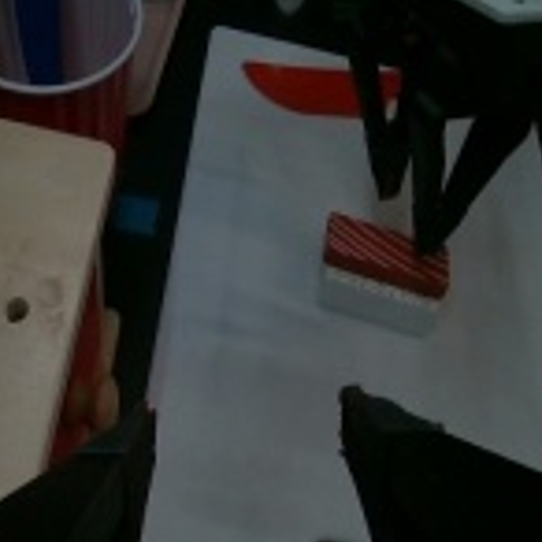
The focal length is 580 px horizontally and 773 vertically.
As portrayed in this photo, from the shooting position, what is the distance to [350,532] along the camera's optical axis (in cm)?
19.0

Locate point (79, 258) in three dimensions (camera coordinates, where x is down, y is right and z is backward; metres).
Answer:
(-0.003, -0.050, -0.151)

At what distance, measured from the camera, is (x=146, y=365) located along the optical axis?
0.666 ft

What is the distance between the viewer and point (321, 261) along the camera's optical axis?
0.23 meters

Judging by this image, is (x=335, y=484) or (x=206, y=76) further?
(x=206, y=76)

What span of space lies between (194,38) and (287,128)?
5.9 cm

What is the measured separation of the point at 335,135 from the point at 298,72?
1.23 inches

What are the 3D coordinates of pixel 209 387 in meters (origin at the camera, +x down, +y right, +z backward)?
(0.031, -0.022, -0.204)

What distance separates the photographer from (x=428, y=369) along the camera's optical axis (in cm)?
22.0

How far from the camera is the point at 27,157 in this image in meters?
0.16

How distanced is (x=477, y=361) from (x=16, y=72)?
18.7 centimetres

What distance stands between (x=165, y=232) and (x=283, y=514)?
9.4 centimetres

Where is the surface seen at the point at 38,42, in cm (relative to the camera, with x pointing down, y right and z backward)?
(-6.0, -8.0, -20.0)

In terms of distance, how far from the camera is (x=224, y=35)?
0.927 ft

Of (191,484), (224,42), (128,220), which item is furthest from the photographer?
(224,42)

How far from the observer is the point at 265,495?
191mm

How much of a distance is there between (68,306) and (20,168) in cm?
3.8

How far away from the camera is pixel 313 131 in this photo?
0.871 feet

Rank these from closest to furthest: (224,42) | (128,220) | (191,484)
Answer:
(191,484)
(128,220)
(224,42)

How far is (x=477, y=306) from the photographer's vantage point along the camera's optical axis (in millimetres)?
236

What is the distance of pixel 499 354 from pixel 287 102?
0.12m

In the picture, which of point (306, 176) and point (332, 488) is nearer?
point (332, 488)

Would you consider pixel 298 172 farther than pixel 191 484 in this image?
Yes
